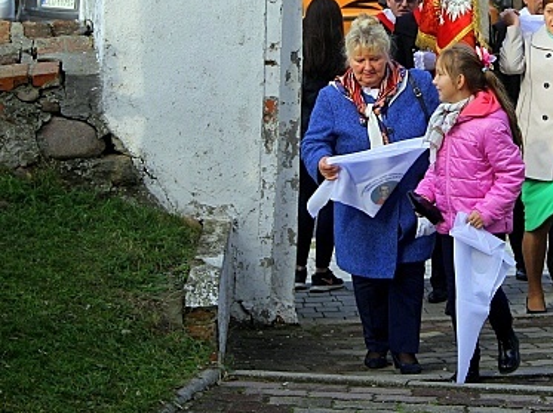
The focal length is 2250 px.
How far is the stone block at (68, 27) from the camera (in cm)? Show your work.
Opposite edges: (50, 29), (81, 26)
Physical size: about 16.6 cm
Apparent size = sqrt((81 - 50)^2 + (29 - 26)^2) = 31 px
Distance = focal length * physical size / apparent size = 2250 * 16.6 / 31 = 1204.8 cm
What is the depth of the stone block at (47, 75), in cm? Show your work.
Opposite edges: (29, 74), (61, 74)
Physical size: about 15.5 cm
Apparent size = 61 - 29 = 32 px
Distance = focal length * physical size / apparent size = 2250 * 15.5 / 32 = 1089.8 cm
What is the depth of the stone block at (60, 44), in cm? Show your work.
Opposite edges: (34, 47), (92, 43)
Physical size: about 29.7 cm
Apparent size = sqrt((92 - 34)^2 + (47 - 43)^2) = 58 px
Distance = focal length * physical size / apparent size = 2250 * 29.7 / 58 = 1152.2 cm
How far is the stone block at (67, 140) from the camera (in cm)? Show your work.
Opposite edges: (37, 140), (103, 140)
Physical size: about 32.9 cm
Apparent size = 103 - 37 = 66 px
Distance = focal length * physical size / apparent size = 2250 * 32.9 / 66 = 1121.6 cm
